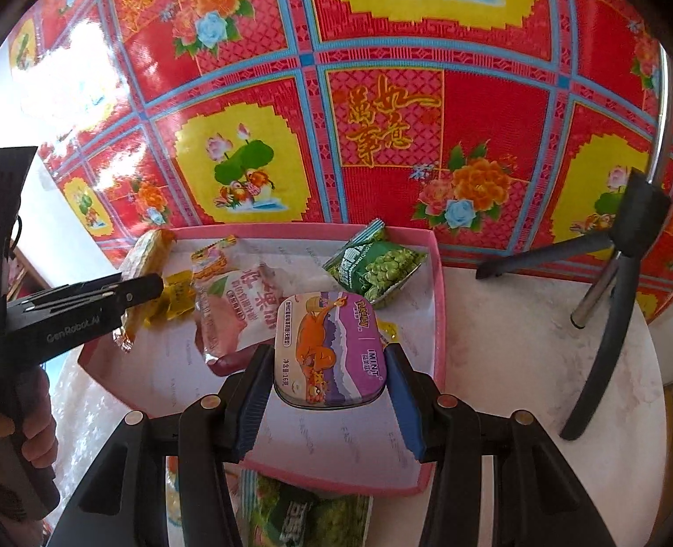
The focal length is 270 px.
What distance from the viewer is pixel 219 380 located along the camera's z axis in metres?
0.16

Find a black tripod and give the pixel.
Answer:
[626,296]

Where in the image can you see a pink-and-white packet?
(238,310)

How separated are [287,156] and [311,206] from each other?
44 millimetres

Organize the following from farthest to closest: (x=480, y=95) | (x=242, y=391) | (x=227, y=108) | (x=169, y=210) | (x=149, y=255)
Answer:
1. (x=169, y=210)
2. (x=149, y=255)
3. (x=227, y=108)
4. (x=480, y=95)
5. (x=242, y=391)

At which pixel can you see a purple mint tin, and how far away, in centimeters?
[328,350], 10.8 centimeters

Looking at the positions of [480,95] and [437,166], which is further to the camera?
[437,166]

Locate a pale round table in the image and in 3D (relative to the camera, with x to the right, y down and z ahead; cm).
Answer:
[528,346], at (13.7, 5.1, 15.1)

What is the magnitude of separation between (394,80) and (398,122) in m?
0.03

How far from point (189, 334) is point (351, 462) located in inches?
6.11

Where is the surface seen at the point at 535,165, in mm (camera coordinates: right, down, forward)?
(126, -69, 127)

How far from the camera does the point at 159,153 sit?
0.594 feet

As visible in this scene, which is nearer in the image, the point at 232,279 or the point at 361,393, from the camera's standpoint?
the point at 361,393

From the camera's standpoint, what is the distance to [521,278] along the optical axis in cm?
18.9

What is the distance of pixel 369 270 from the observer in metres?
0.18

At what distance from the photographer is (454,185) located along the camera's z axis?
159mm

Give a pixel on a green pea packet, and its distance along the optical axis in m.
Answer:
[379,260], 0.177 m

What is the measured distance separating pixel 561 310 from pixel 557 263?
0.04 metres

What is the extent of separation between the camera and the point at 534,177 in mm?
133

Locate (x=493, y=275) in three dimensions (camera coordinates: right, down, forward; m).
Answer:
(0.129, 0.001, 0.195)

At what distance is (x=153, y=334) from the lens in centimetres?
19.5

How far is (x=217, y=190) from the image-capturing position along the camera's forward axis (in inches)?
8.06
